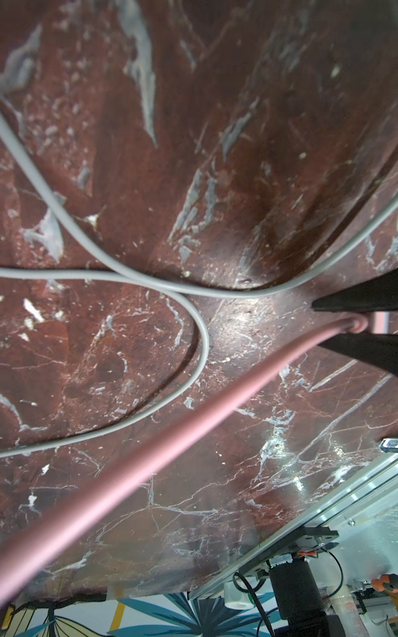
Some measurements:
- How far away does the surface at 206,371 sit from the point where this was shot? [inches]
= 5.5
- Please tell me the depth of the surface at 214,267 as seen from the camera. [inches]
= 4.2
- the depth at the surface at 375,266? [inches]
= 4.6
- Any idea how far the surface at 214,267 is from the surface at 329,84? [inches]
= 2.8
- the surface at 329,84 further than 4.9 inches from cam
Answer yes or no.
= no
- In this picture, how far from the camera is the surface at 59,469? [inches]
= 7.0
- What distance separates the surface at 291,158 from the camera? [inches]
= 3.4
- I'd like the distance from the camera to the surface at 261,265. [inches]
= 4.3
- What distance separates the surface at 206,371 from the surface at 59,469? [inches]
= 5.6
